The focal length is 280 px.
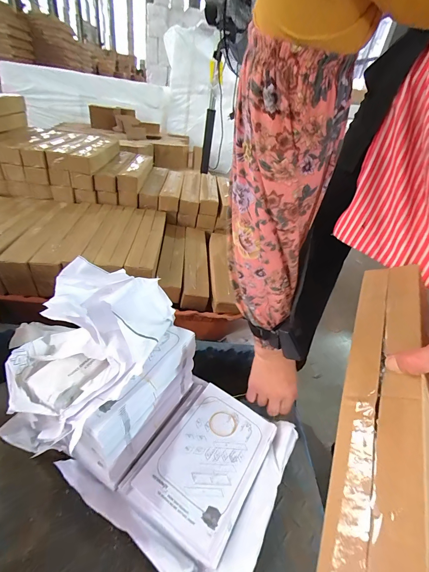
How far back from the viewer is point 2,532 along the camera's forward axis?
37.4 centimetres

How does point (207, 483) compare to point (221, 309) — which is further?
point (221, 309)

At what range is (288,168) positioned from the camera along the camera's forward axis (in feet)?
0.825

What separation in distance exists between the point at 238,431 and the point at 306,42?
51.2 cm

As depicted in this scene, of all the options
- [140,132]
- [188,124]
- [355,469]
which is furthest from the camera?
[188,124]

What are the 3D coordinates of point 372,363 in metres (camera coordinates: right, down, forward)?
(0.186, 0.092, 0.328)

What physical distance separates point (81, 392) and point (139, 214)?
0.754 m

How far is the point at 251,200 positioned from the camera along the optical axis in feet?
0.974

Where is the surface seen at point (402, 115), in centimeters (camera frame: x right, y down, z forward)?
(27.3, -24.9, 40.4)

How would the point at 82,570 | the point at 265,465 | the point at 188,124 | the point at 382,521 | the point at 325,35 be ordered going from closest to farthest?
the point at 325,35, the point at 382,521, the point at 82,570, the point at 265,465, the point at 188,124

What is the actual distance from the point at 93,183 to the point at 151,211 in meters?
0.217

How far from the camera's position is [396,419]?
0.882ft

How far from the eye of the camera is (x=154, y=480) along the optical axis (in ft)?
1.333

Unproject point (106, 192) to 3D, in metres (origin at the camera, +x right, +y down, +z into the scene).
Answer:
(-0.393, -0.341, 1.007)

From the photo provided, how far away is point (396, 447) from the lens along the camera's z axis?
0.253 m

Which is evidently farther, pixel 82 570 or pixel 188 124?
pixel 188 124

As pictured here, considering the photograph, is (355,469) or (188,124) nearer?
(355,469)

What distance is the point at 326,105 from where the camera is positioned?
219mm

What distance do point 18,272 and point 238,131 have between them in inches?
26.79

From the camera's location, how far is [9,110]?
104.6cm

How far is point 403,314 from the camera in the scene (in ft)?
1.164

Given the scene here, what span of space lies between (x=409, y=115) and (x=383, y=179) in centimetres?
8.7

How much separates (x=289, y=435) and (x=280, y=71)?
1.660ft
